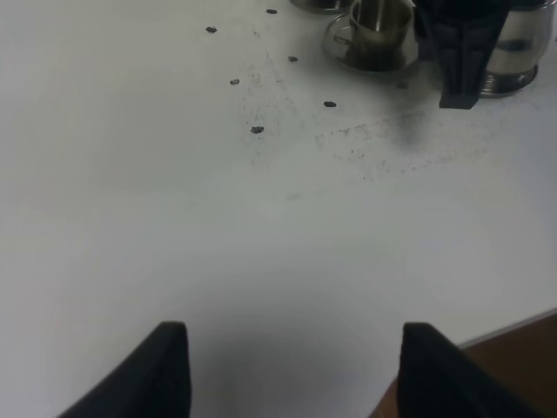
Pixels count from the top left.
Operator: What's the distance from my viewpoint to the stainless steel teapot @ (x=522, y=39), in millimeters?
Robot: about 434 millimeters
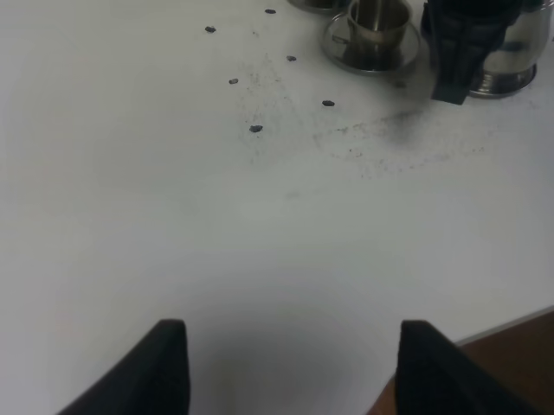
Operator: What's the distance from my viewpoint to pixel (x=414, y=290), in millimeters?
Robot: about 361 millimeters
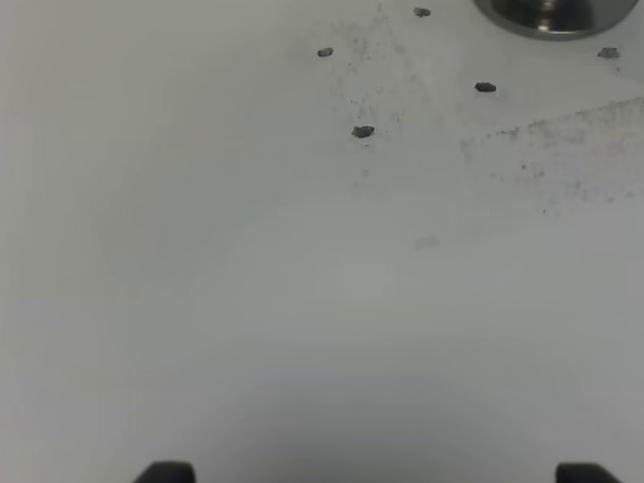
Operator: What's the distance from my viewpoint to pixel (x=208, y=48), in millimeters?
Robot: about 490 millimeters
